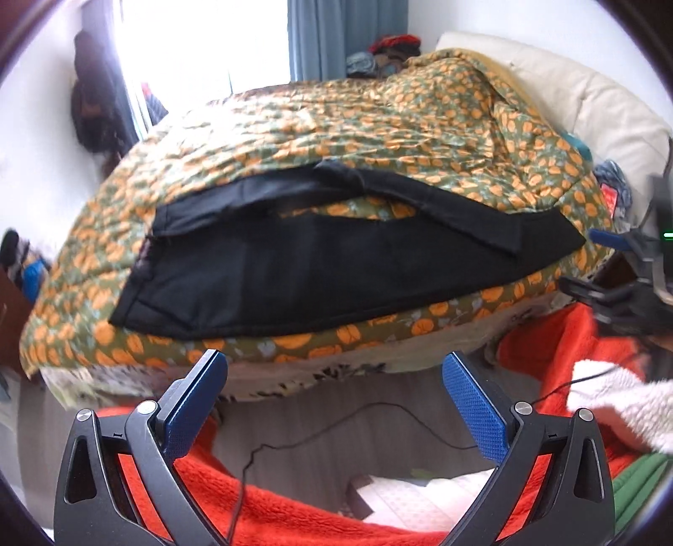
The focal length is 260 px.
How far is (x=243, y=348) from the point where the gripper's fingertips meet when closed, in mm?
225

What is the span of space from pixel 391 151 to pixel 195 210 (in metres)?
0.535

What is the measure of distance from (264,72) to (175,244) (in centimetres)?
252.9

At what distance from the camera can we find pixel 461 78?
0.813 meters

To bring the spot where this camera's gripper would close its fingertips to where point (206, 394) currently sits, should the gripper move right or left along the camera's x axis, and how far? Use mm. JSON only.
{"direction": "left", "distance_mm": 49}

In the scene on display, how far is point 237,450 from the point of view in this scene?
599 millimetres

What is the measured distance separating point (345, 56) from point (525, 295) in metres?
2.515

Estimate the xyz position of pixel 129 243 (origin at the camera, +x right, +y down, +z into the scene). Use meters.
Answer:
(-0.456, -0.077, 0.449)

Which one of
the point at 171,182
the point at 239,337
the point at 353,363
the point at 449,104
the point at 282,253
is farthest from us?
the point at 449,104

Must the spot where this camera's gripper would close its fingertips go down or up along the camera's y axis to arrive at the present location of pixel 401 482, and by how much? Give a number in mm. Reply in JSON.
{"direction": "down", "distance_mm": 222}

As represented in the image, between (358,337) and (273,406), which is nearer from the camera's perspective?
(358,337)

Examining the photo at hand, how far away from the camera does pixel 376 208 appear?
475mm

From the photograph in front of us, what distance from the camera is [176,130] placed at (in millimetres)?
972

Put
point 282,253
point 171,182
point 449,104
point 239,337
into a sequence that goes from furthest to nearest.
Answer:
1. point 449,104
2. point 171,182
3. point 282,253
4. point 239,337

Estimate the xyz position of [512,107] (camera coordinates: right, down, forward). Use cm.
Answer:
(70.3, -66.0, 64.9)

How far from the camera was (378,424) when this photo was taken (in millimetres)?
650

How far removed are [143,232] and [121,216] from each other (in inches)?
7.06

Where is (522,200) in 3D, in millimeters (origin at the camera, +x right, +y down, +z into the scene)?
(476, -192, 490)

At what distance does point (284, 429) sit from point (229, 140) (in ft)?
3.155

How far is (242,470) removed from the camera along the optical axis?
559 millimetres

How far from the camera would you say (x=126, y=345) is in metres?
0.288

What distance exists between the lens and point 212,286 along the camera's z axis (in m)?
0.350

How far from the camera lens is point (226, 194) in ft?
1.689

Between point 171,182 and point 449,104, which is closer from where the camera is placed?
point 171,182

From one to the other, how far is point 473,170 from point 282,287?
0.621 metres

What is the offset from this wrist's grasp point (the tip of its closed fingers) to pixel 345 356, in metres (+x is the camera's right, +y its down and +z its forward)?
(0.024, 0.103, 0.302)

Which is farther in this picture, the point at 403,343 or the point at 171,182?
the point at 171,182
